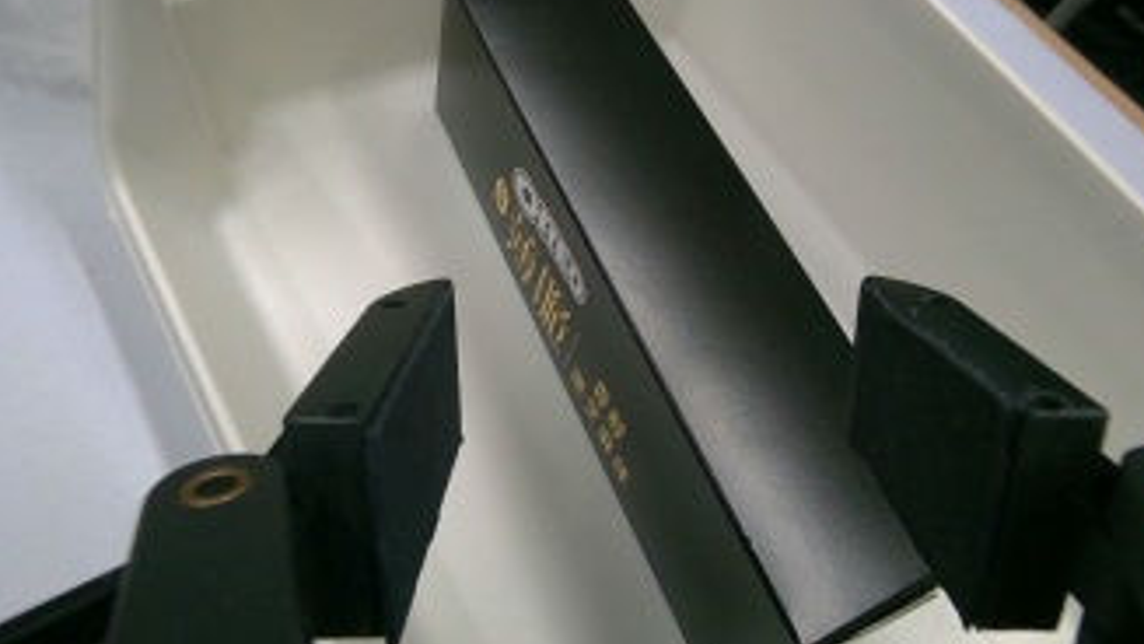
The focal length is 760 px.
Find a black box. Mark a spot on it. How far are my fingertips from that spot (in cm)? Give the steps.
Where the fingertips would meet: at (653, 324), depth ≈ 11.2 cm
Black box: at (648, 281), depth ≈ 17.0 cm
Forward = object depth - fingertip depth = 17.0 - 11.2 = 5.8 cm
Right of the fingertips ≈ 0.4 cm
Down from the fingertips ≈ -0.6 cm
Total distance = √(forward² + right² + down²) = √(5.8² + 0.4² + (-0.6)²) = 5.8 cm
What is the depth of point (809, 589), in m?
0.14
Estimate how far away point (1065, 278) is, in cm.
21.3
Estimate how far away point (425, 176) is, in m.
0.24
